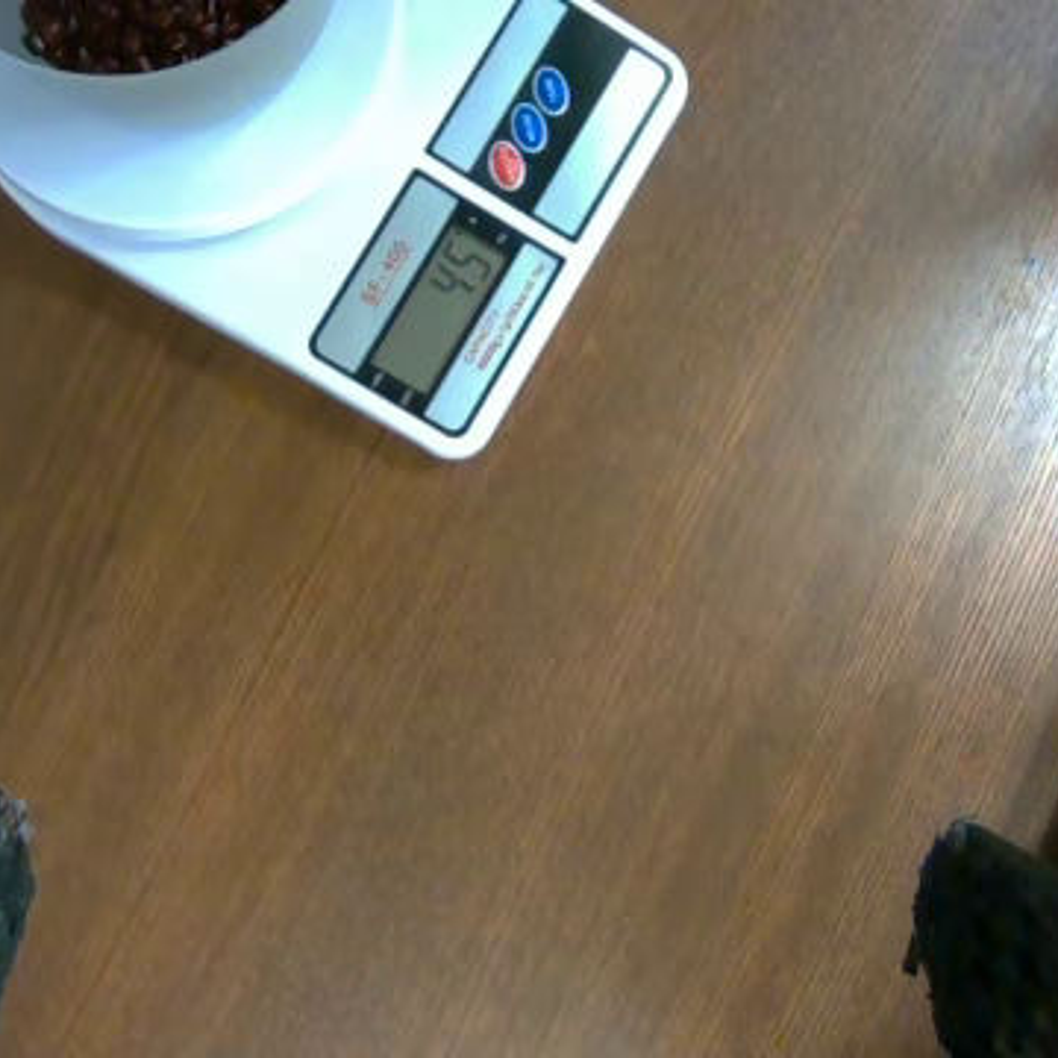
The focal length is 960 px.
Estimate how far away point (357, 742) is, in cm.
30.3
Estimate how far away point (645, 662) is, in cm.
30.5
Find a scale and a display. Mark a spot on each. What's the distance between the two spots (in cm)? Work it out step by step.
Scale: at (354, 186), depth ≈ 29.7 cm
Display: at (465, 268), depth ≈ 30.0 cm
Offset in the image plane ≈ 4.3 cm
Depth offset = 30.0 − 29.7 = 0.3 cm
Distance = √(offset in the image plane² + depth offset²) = √(4.3² + 0.3²) = 4.3 cm
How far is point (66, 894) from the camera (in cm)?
29.8
